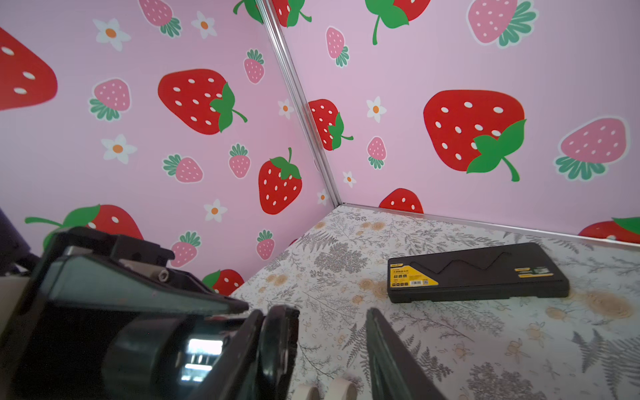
What's the depth to the black case at 485,273, in cm?
36.3

I need to know which is nearer the camera, the spot at 232,123 or the spot at 523,43.
spot at 523,43

Which is closer to the camera if you compare the spot at 143,317 and the spot at 179,176?
spot at 143,317

Can you tell how far the spot at 107,135 is from the camera, in cm?
51.9

I want to know how far the spot at 143,317 is from the black case at 485,273. Use cm.
44.5

